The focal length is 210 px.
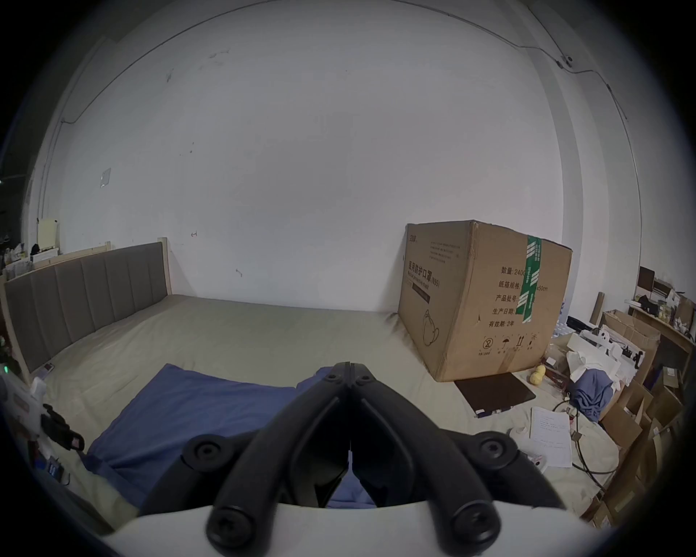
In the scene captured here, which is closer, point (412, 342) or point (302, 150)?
point (412, 342)

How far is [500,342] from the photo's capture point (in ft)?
1.740

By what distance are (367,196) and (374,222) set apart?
0.147 meters

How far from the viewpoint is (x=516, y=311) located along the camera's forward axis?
50.6 cm

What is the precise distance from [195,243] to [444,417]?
145.4 centimetres

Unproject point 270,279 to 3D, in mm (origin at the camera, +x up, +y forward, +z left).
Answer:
(-2, 1101, 433)

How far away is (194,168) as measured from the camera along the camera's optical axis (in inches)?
36.38

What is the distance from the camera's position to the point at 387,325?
3.184ft

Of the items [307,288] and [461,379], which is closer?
[461,379]

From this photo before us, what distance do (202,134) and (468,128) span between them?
1657 millimetres

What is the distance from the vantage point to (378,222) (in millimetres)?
1050

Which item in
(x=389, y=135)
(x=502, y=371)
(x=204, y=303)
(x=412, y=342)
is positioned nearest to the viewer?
(x=502, y=371)

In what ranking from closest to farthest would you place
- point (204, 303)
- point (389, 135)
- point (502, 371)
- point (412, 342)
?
point (502, 371), point (412, 342), point (389, 135), point (204, 303)

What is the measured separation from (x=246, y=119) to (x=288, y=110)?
257 mm

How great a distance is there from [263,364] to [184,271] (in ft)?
3.237

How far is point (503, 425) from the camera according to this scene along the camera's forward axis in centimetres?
34.6

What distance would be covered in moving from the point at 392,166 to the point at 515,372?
1111 millimetres

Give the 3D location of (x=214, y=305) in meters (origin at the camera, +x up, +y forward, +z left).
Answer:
(-0.147, 1.000, 0.747)

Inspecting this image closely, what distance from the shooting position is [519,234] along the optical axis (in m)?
0.457

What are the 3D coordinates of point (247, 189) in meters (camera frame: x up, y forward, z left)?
(0.491, 0.983, 0.555)

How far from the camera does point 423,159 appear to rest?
0.964 meters

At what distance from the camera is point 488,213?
1032mm

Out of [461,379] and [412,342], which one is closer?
[461,379]
